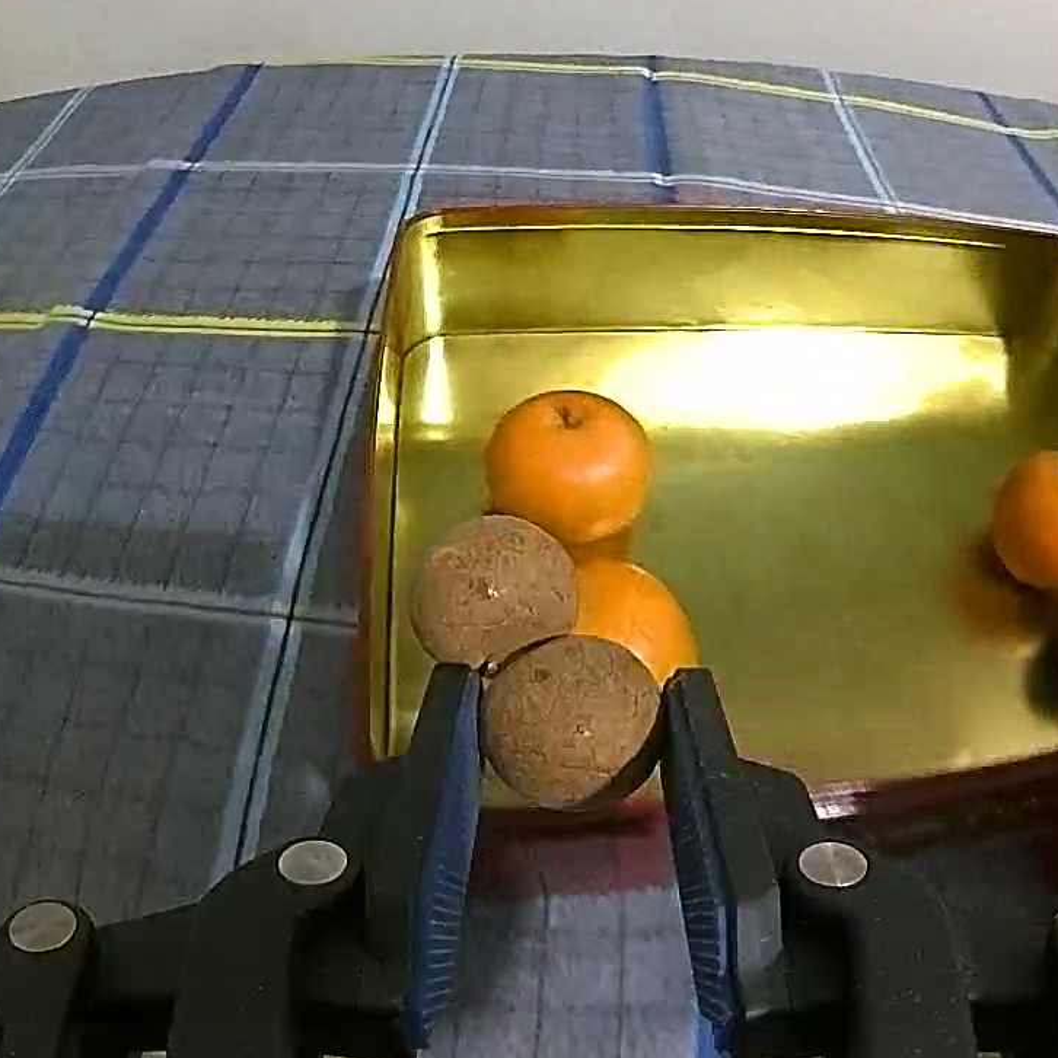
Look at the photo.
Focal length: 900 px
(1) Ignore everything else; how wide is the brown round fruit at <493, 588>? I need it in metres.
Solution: 0.024 metres
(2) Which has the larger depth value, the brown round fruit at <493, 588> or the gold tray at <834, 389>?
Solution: the gold tray
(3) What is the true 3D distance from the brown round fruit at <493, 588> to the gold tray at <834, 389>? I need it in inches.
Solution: 7.6 inches
